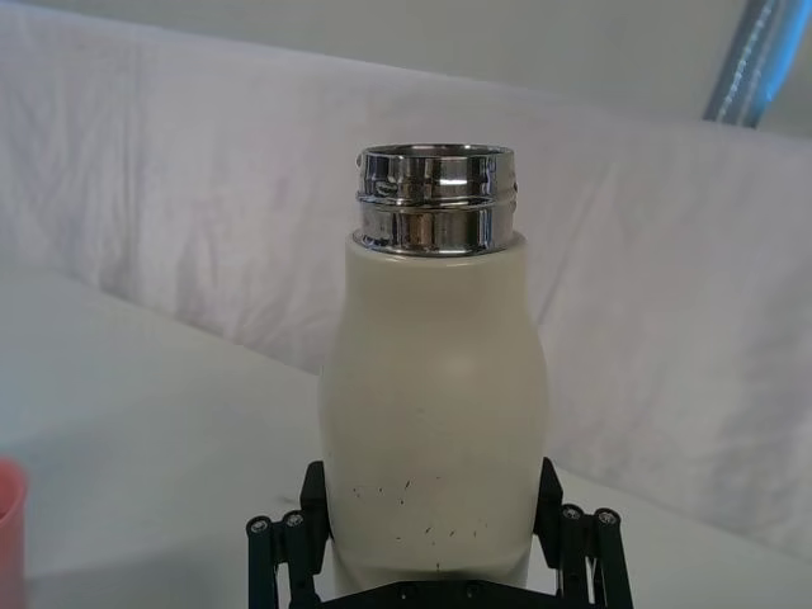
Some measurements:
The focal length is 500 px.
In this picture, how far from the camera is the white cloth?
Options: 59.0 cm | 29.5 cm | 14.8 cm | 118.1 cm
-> 59.0 cm
